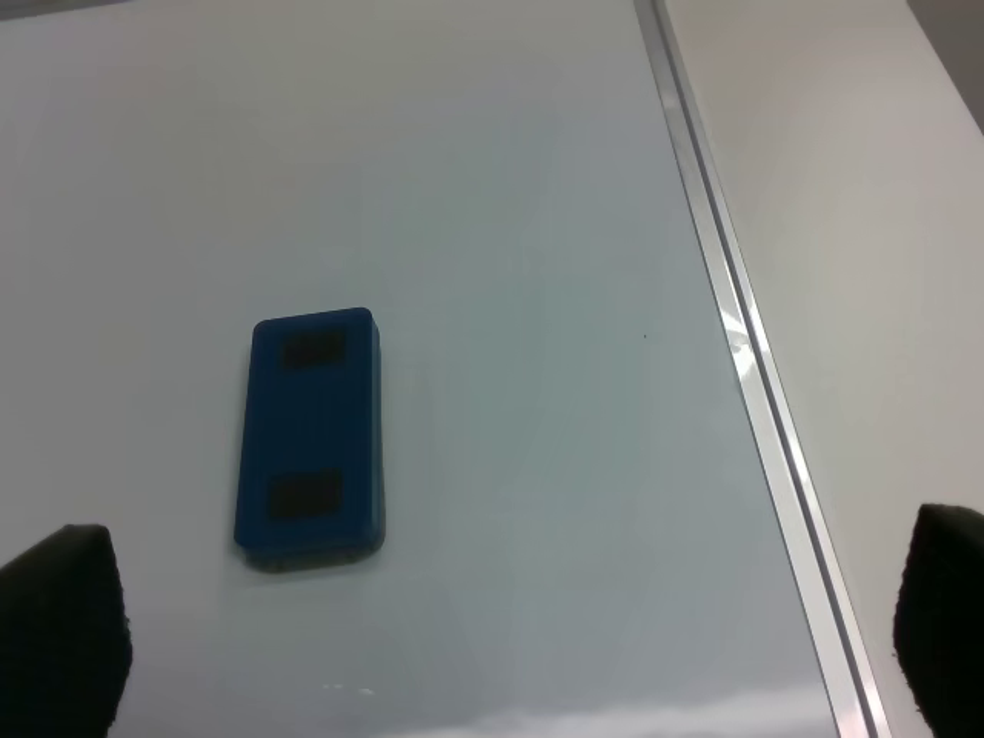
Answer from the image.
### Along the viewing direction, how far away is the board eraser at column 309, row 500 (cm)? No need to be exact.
about 37cm

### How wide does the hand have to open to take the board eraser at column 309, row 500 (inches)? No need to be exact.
about 2in

